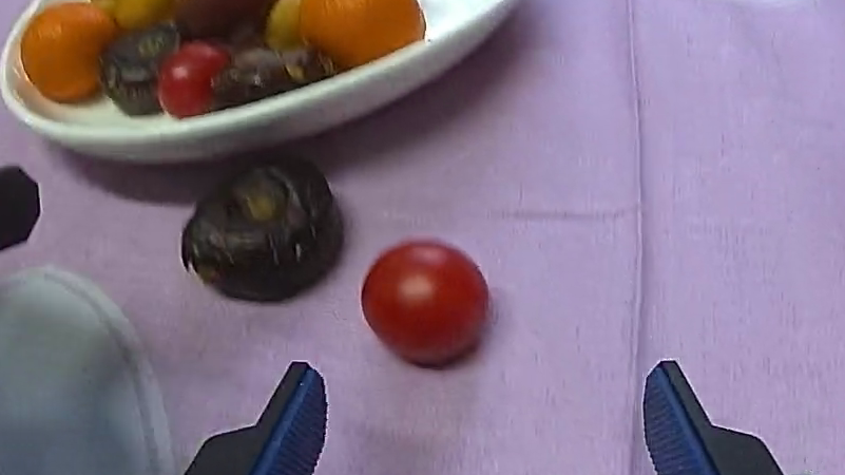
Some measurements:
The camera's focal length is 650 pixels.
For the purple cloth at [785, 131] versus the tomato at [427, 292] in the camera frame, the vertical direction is up.
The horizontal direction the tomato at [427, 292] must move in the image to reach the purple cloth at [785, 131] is right.
